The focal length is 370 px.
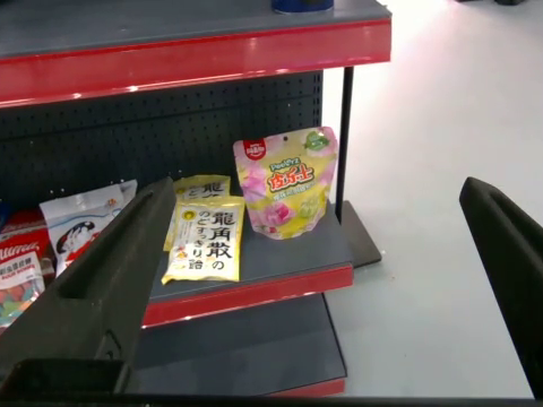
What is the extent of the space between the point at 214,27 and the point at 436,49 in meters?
2.304

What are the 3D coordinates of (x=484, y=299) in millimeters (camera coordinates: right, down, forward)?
(682, 305, 1156)

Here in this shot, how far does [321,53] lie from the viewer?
36.0 cm

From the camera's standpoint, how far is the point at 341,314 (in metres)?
1.137

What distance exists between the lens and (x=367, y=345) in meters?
1.070

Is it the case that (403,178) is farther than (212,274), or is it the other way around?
(403,178)

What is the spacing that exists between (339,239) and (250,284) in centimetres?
18.8

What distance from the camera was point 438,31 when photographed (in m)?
2.391

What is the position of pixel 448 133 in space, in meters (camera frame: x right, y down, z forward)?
(0.840, -0.329, 1.724)

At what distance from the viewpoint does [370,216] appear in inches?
55.41

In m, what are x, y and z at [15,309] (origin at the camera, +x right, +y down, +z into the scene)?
(-0.409, 0.170, 0.616)

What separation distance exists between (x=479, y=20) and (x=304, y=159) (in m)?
2.617

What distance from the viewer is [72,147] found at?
745 millimetres

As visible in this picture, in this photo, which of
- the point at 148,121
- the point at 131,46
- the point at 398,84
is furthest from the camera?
the point at 398,84

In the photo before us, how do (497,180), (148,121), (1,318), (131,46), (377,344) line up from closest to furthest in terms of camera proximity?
1. (131,46)
2. (1,318)
3. (148,121)
4. (377,344)
5. (497,180)

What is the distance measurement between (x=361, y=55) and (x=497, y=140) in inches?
64.44

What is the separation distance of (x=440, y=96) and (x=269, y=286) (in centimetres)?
170.6

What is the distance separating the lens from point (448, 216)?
139.6 cm

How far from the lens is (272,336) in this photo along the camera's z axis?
1001 mm

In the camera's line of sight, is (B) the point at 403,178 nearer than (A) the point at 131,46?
No

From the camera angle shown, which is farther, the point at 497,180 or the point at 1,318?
the point at 497,180

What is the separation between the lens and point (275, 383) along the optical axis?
91.9 cm

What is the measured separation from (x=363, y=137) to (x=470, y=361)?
1.027m
